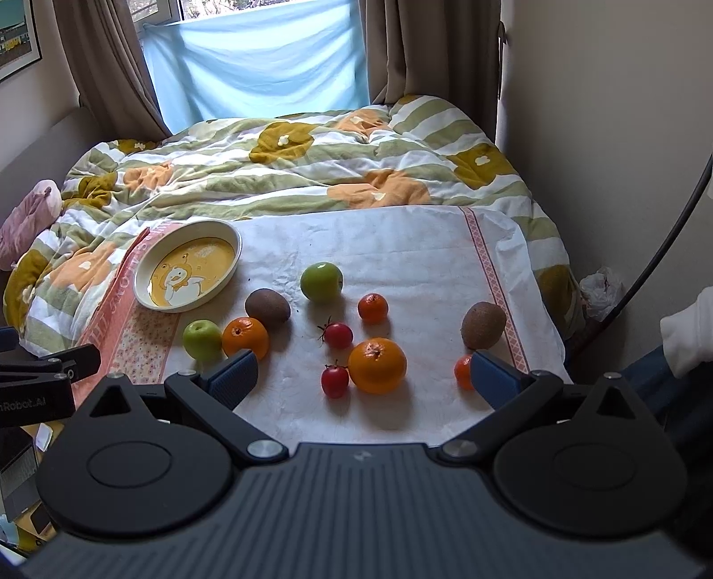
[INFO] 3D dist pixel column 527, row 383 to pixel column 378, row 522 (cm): 7.1
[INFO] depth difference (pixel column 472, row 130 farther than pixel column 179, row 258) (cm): 56.7
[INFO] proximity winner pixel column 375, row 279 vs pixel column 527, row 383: pixel column 527, row 383
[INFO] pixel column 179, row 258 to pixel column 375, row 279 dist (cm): 34.1
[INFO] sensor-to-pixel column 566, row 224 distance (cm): 98.4
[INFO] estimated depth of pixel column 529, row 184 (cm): 122.2
